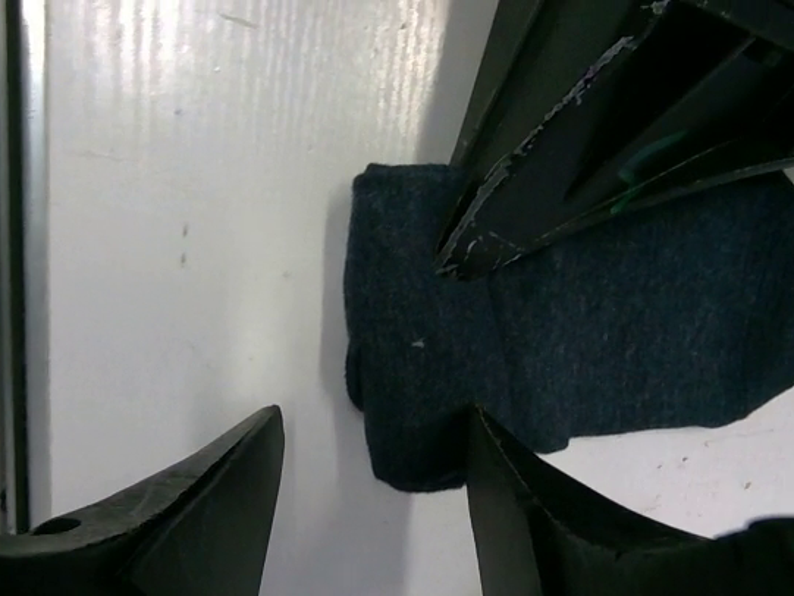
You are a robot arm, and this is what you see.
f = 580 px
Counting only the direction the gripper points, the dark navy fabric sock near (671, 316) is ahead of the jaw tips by 4.1 centimeters.
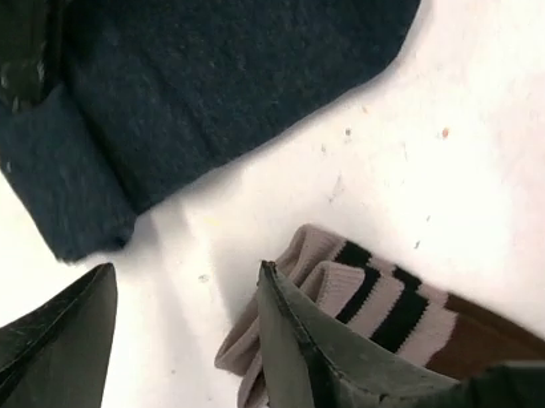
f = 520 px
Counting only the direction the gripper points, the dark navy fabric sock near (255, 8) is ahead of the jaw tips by 8.2 centimeters.
